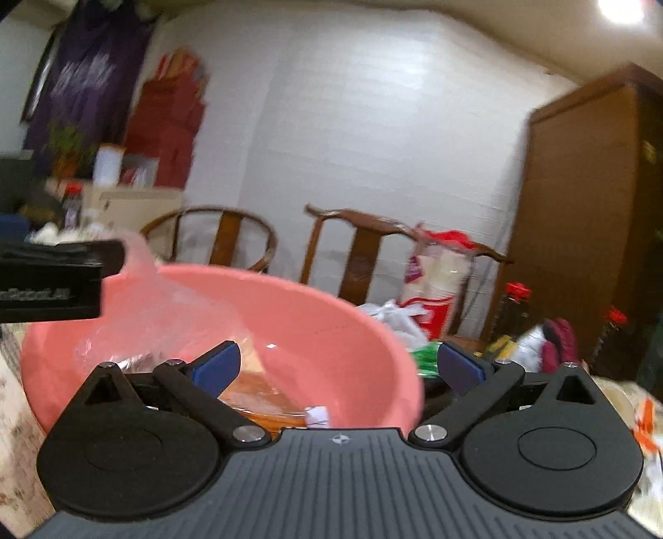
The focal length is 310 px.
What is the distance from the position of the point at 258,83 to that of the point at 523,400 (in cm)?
174.5

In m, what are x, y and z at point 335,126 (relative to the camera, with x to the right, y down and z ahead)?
(-0.032, -0.685, 1.377)

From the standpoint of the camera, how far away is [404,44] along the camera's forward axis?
1246 millimetres

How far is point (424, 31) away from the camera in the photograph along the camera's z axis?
1.21m

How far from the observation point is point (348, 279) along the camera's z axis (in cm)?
112.3

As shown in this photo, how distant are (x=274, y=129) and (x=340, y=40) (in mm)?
604

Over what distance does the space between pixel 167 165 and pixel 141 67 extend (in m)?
0.81

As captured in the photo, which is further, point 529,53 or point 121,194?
point 529,53

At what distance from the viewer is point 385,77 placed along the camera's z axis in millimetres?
1295

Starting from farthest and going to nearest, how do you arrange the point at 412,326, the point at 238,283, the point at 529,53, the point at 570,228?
1. the point at 529,53
2. the point at 570,228
3. the point at 412,326
4. the point at 238,283

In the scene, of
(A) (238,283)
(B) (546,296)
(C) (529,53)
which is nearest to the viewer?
(A) (238,283)

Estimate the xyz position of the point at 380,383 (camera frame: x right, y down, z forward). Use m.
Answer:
(0.035, 0.101, 0.263)

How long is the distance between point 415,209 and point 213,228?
3.369ft

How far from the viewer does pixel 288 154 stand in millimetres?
1441

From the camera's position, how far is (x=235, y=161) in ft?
4.89

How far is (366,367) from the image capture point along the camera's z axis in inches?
11.91

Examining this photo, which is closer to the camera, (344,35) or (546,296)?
(546,296)

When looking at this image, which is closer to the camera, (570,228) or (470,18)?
(570,228)

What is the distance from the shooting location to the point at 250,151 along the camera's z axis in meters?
1.48

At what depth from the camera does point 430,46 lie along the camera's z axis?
1.23m

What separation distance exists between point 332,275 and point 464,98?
112.9cm

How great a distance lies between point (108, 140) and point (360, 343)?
4.850ft

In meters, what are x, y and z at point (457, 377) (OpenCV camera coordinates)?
(0.044, 0.041, 0.107)
